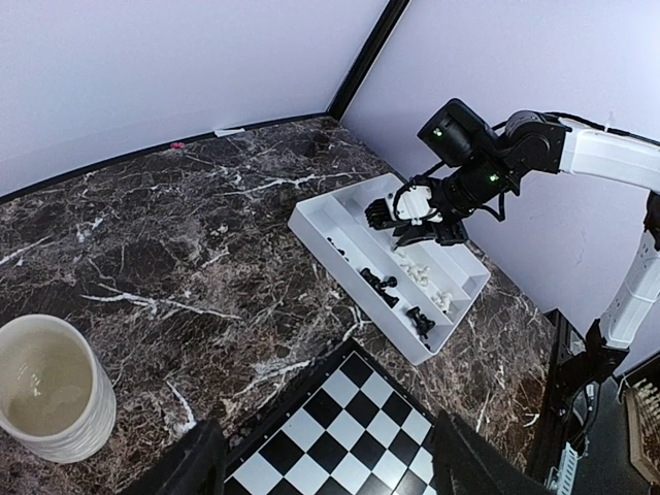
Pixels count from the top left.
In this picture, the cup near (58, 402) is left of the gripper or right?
That's left.
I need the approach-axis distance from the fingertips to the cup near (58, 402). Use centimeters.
8.5 centimeters forward.
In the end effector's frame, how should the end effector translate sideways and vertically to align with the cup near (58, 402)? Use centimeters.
Move 22.3 centimeters left and 11.9 centimeters down.
